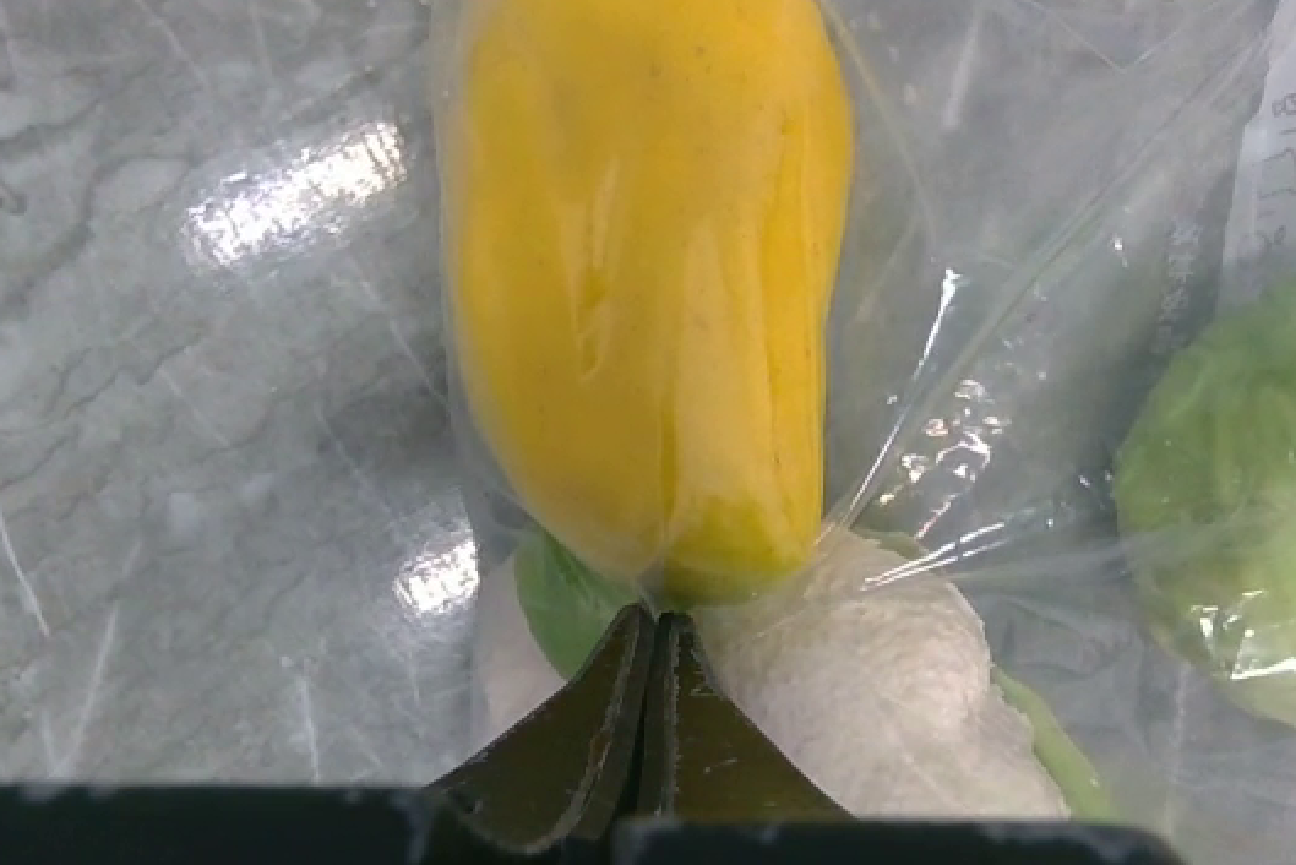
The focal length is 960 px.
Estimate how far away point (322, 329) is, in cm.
19.1
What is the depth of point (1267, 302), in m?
0.22
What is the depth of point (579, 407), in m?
0.14
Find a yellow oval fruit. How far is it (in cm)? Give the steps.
Location: (645, 126)
Edges: (447, 263), (836, 263)
Size in the image = 836 - 447 = 389 px
True size ≈ 5.9 cm
Distance = focal length · true size / size in the image = 960 · 5.9 / 389 = 14.6 cm
